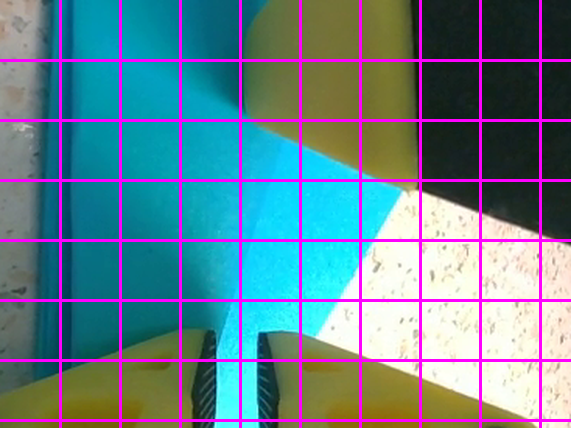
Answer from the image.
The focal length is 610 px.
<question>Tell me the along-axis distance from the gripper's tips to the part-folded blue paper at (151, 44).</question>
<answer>1.0 inches</answer>
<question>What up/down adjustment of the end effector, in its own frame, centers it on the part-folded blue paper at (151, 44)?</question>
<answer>1.6 inches up</answer>
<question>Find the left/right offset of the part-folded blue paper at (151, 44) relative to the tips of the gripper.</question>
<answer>0.6 inches to the left</answer>
